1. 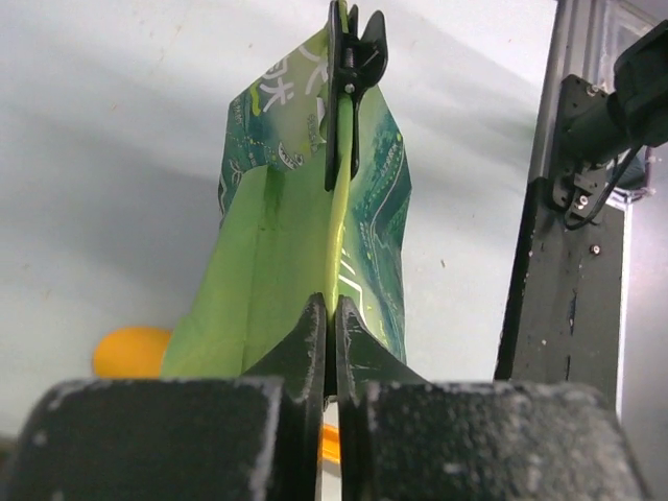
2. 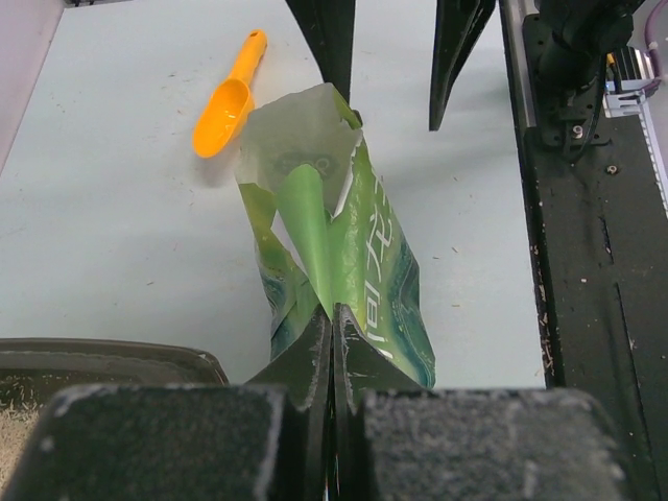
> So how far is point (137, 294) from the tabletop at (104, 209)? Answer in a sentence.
Point (137, 294) and the tabletop at (104, 209) are 5.4 inches apart.
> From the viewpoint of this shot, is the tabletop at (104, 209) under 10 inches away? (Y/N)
N
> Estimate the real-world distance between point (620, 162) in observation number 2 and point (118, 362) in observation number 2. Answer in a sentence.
A straight line from point (620, 162) in observation number 2 to point (118, 362) in observation number 2 would be 21.3 inches long.
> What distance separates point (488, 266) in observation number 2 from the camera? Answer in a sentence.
Point (488, 266) in observation number 2 is at a depth of 16.7 inches.
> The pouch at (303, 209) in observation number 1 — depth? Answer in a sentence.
The distance between the lens and the pouch at (303, 209) in observation number 1 is 7.3 inches.
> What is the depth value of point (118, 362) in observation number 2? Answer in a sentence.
Looking through the camera, point (118, 362) in observation number 2 is about 14.3 inches away.
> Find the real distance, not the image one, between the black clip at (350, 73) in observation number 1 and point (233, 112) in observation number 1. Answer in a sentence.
A straight line from the black clip at (350, 73) in observation number 1 to point (233, 112) in observation number 1 would be 4.2 inches long.
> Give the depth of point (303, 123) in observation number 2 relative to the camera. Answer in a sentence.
In camera coordinates, point (303, 123) in observation number 2 has a depth of 9.2 inches.
